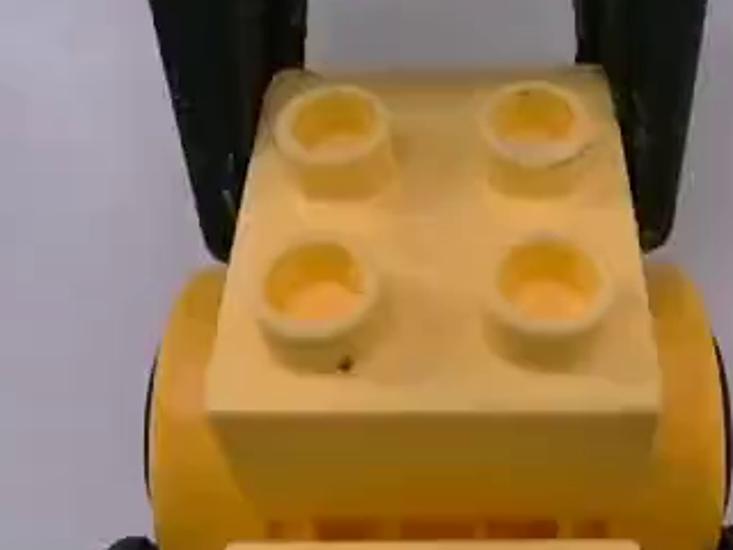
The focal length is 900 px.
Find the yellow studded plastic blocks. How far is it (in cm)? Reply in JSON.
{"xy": [431, 358], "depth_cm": 6.8}
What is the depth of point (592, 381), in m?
0.067
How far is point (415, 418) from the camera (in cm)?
6.6
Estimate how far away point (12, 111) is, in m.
0.174
